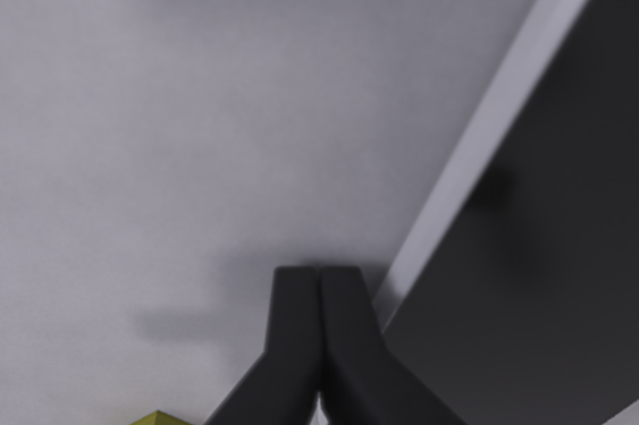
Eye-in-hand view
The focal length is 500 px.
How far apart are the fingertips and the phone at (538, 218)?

0.047 m

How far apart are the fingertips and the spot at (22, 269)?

0.063 m

